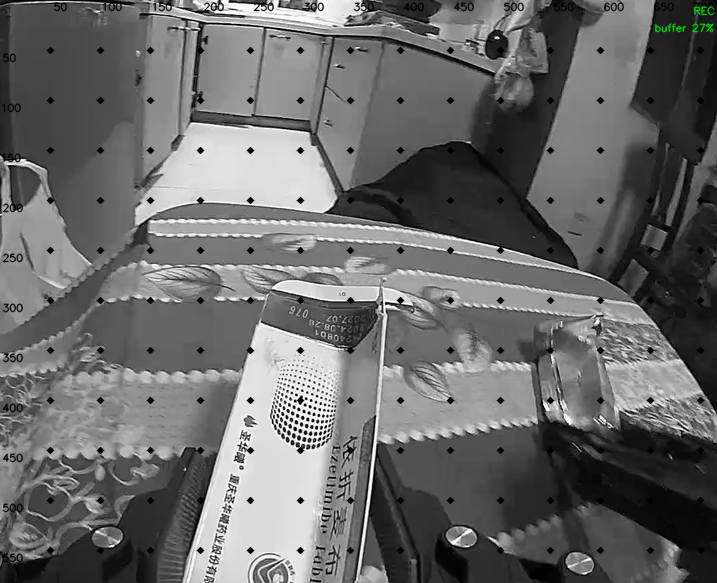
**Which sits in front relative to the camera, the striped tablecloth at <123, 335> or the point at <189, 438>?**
the point at <189, 438>

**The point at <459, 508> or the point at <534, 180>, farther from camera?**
the point at <534, 180>

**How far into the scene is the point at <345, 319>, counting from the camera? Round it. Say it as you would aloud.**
fifteen centimetres

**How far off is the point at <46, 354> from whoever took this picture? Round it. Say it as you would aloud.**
twenty-six centimetres

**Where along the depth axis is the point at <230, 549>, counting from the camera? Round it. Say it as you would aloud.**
eight centimetres

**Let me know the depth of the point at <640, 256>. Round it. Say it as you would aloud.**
one hundred thirty centimetres

